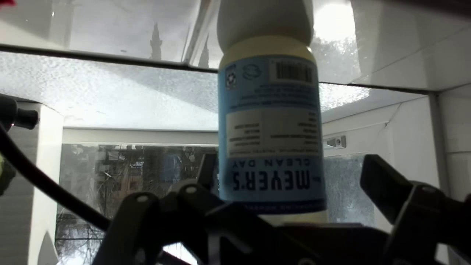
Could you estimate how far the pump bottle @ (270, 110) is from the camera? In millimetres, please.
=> 144 mm
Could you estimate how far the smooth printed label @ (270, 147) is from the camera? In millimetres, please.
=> 140 mm
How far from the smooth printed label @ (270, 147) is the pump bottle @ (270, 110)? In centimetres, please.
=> 2.0 cm
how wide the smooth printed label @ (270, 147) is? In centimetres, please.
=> 5.9 cm
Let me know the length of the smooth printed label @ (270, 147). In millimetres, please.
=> 84 mm
